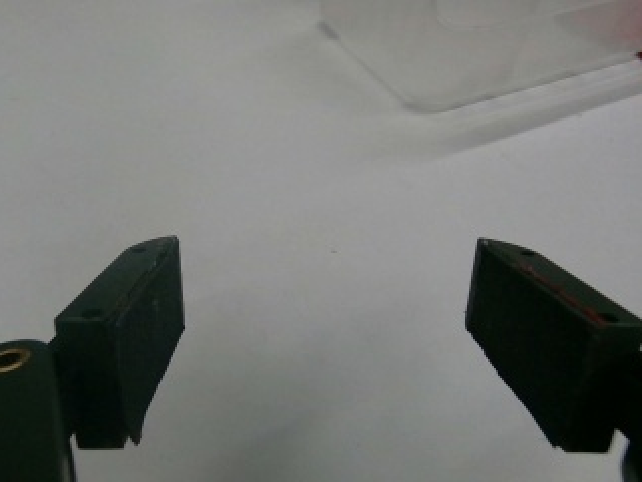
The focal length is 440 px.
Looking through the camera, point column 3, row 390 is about 0.06m away.
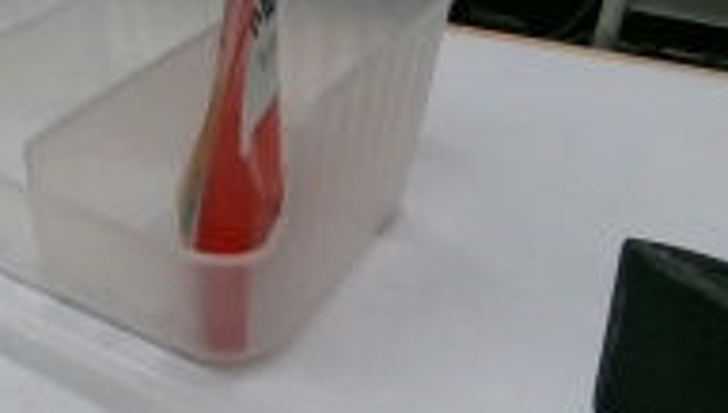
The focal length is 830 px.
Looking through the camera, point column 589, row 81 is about 0.45m away.
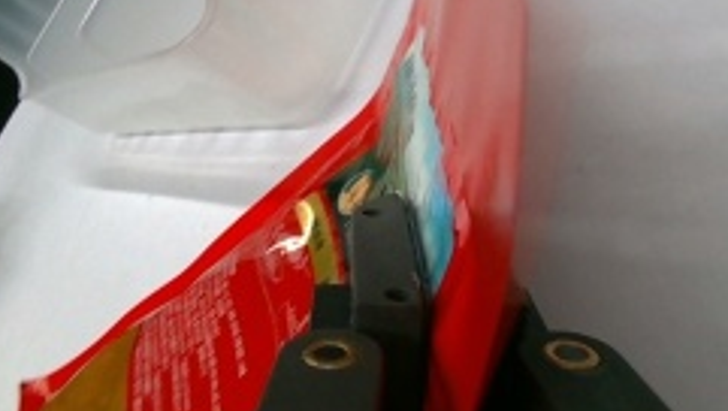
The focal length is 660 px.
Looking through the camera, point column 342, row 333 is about 0.08m away.
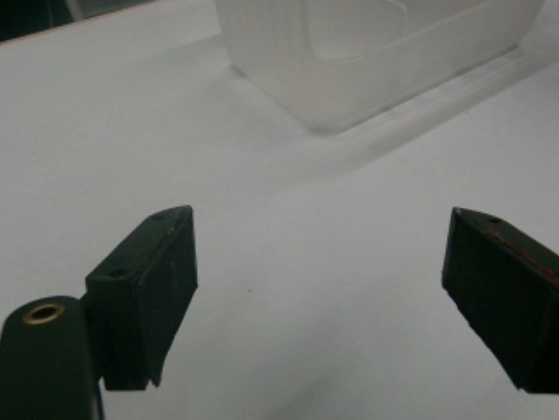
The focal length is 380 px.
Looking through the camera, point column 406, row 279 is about 0.21m away.
